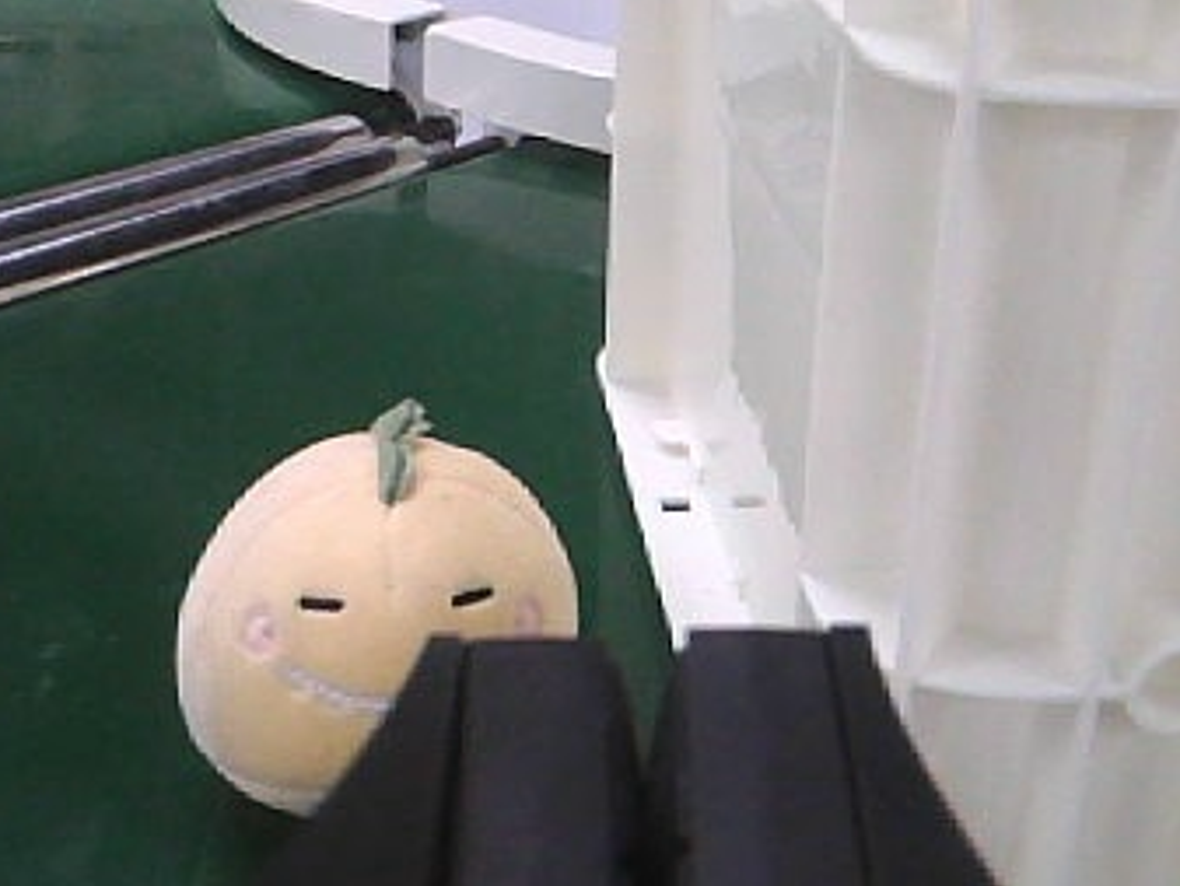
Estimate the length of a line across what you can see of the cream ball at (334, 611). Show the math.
Real size ≈ 7.9 cm
Edges: (182, 713), (523, 486)
Size in pixels = √((523 - 182)² + (713 - 486)²) = 410 px
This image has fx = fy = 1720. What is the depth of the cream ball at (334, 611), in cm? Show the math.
Distance from the camera = focal length × real size / size in pixels = 1720 × 7.9 / 410 = 33.1 cm
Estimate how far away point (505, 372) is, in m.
0.533
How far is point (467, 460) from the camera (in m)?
0.354
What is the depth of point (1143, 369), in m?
0.239
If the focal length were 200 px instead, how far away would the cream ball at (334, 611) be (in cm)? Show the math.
Distance from the camera = focal length × real size / size in pixels = 200 × 7.9 / 410 = 3.9 cm
